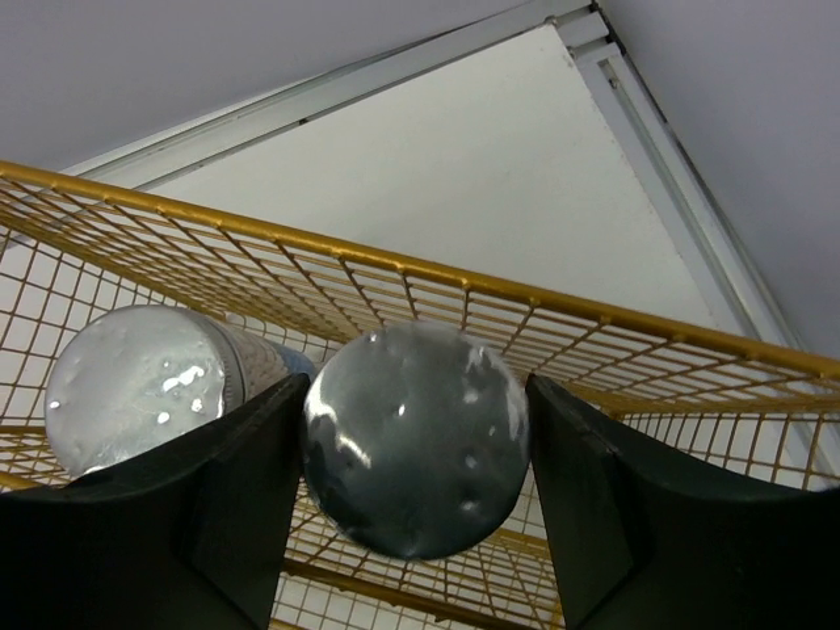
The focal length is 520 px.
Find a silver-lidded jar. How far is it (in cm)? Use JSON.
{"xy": [414, 414], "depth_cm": 11.1}
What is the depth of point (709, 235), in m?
0.35
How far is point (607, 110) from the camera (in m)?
0.37
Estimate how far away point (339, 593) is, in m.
0.31
